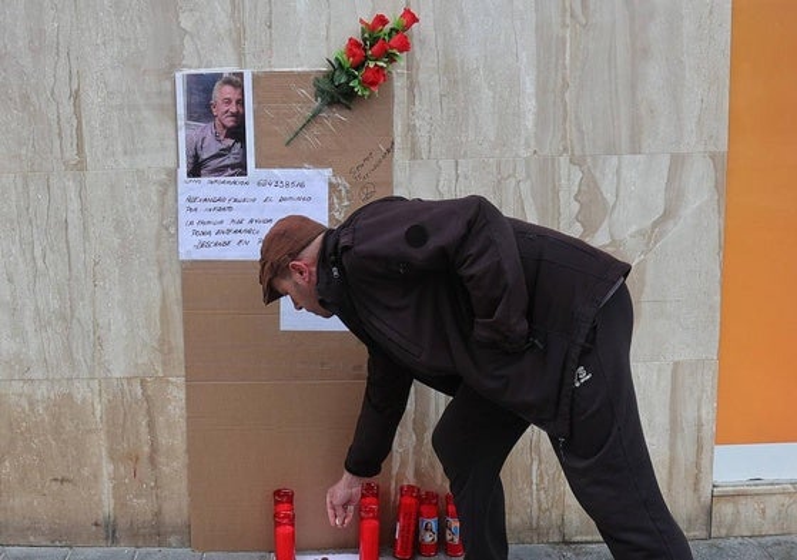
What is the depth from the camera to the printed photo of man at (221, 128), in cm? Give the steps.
Edge pixels: (222, 73), (225, 177)
Physical span across the view ≈ 40.1 cm
Span in the image = √((225 - 222)² + (177 - 73)²) = 104 px
Focal length ≈ 870 px
Depth = focal length × physical span / span in the image = 870 × 40.1 / 104 = 335.5 cm
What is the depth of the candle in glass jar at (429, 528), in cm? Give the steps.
Edge pixels: (428, 491), (428, 557)
Physical span across the view ≈ 26.9 cm
Span in the image = 557 - 491 = 66 px
Depth = focal length × physical span / span in the image = 870 × 26.9 / 66 = 354.6 cm
